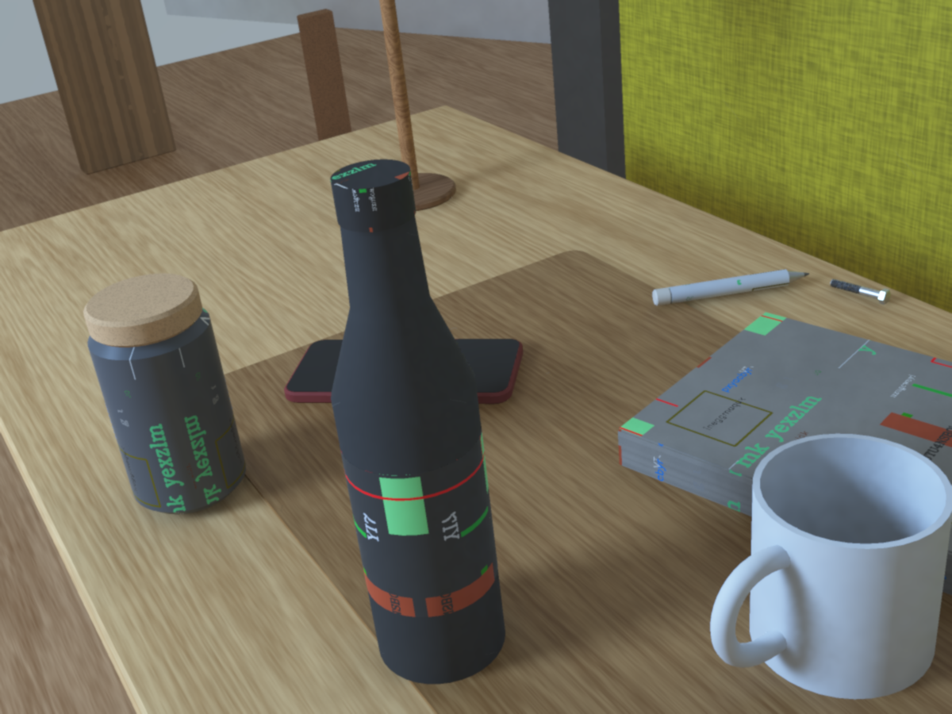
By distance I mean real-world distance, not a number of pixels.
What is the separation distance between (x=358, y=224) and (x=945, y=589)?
12.68 inches

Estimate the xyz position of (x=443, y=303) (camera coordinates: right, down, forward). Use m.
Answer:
(-0.024, -0.039, 0.843)

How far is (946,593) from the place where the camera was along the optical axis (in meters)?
0.532

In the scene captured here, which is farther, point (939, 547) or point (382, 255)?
point (939, 547)

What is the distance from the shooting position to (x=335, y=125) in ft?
12.315

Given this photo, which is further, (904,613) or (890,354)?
(890,354)

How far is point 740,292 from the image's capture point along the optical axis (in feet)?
2.649

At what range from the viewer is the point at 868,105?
3.565 feet

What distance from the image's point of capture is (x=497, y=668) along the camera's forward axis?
52.0cm

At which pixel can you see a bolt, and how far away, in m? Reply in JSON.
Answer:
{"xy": [862, 290], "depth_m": 0.787}

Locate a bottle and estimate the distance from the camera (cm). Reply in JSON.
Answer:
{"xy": [412, 443], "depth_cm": 45.1}

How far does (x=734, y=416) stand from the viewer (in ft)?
2.081

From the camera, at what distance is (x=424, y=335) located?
1.461 ft

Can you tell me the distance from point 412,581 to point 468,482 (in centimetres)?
5.1

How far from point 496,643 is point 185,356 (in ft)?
0.728

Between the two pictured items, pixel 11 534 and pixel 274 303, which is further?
pixel 11 534

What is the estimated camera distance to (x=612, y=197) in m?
0.993

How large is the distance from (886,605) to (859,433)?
166 mm

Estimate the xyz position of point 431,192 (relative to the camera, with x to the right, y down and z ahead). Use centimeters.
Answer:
(-4.0, -14.7, 102.4)
